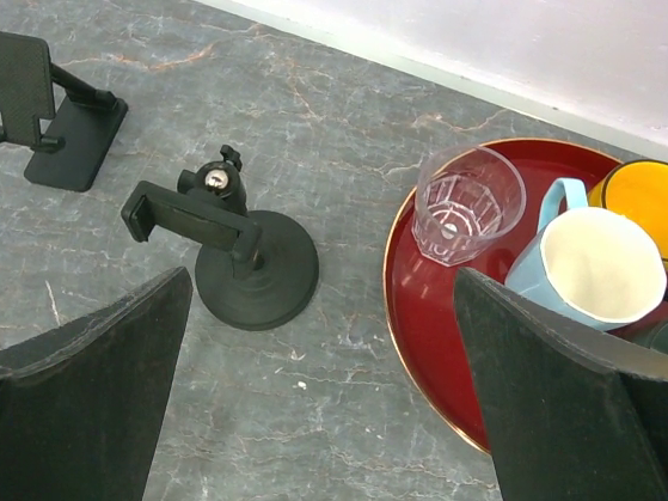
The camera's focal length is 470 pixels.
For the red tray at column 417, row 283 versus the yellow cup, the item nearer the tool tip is the red tray.
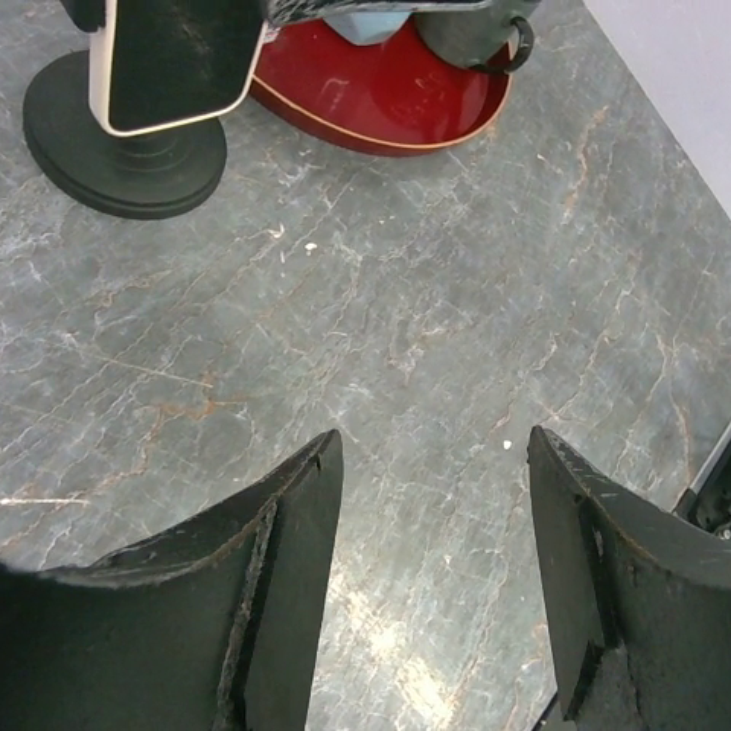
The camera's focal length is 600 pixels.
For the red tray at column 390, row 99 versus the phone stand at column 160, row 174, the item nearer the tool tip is the phone stand.
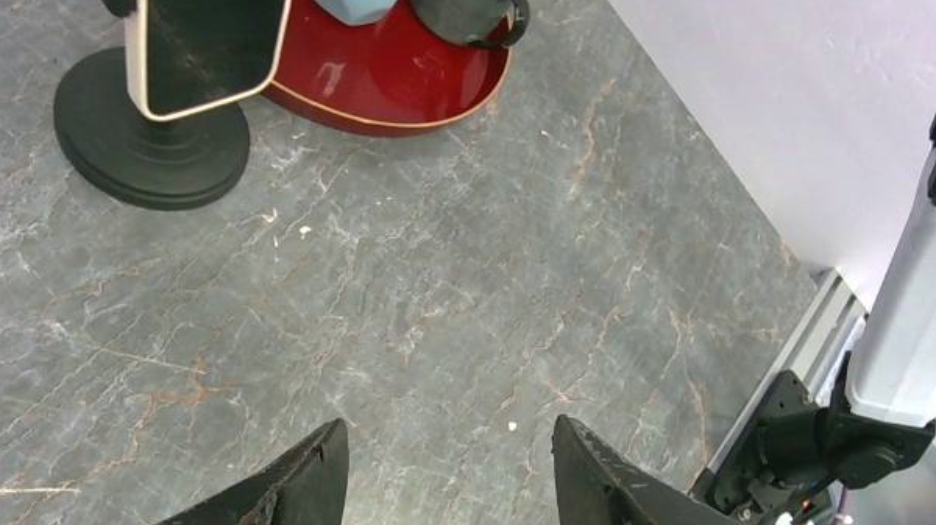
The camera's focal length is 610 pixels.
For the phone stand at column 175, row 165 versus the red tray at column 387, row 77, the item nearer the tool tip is the phone stand.
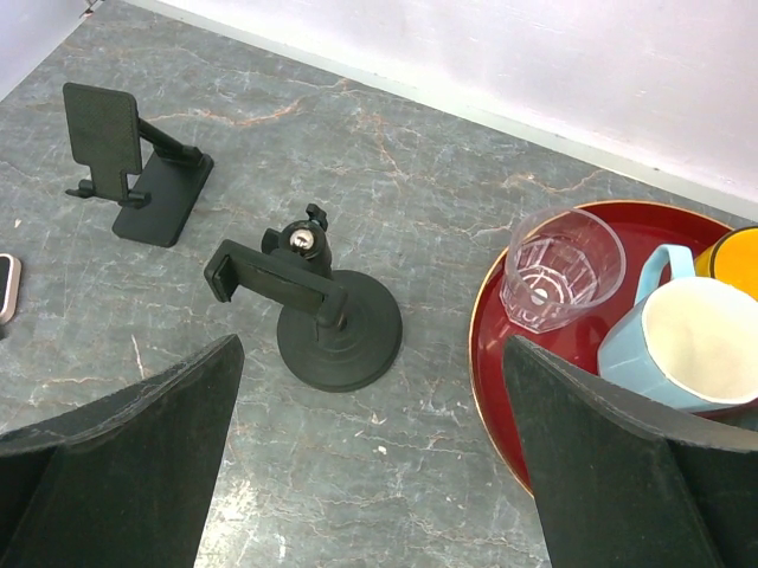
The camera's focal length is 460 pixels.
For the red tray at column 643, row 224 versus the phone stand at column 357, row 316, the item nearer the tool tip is the phone stand.
